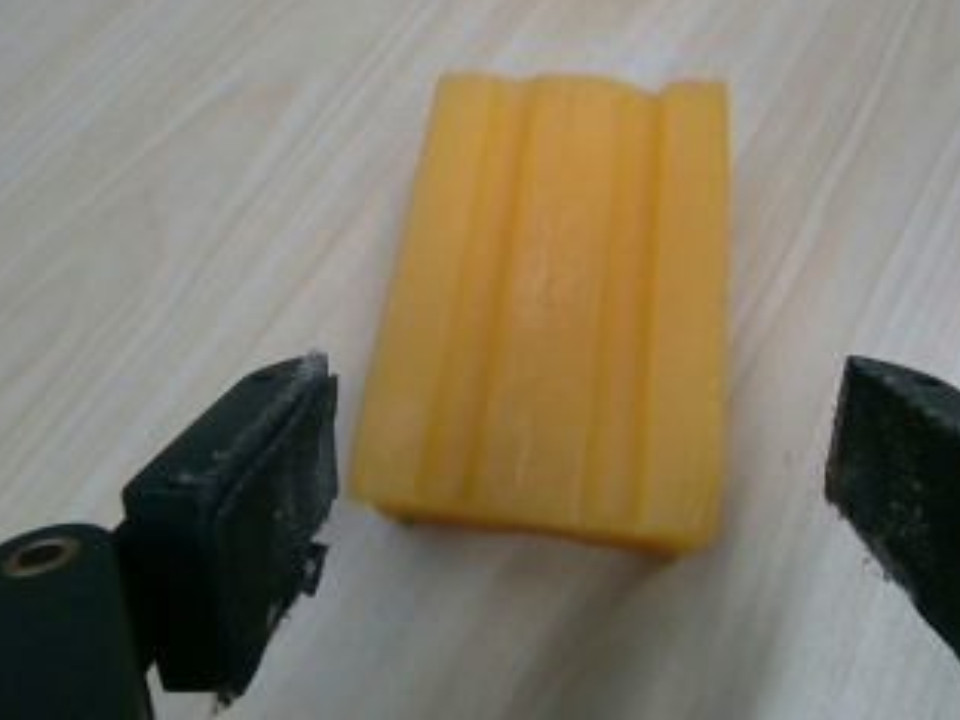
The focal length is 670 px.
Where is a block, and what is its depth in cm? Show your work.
Location: (550, 307)
Edges: (393, 278), (725, 323)
Span in the image = √((725 - 393)² + (323 - 278)²) = 335 px
True span ≈ 6.9 cm
Depth = focal length × true span / span in the image = 670 × 6.9 / 335 = 13.8 cm
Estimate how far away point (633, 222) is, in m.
0.144
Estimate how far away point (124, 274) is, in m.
0.188
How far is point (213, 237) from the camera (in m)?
0.190
